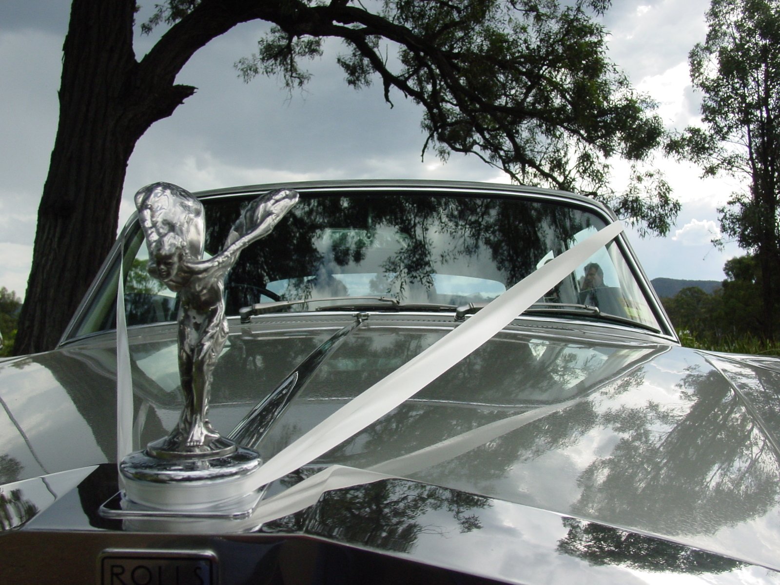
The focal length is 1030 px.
Along the camera's viewing axis, the car windshield @ 396,259 is 228 cm out.
Lengthwise, the windshield wiper @ 345,306 comes in at around 47 cm.
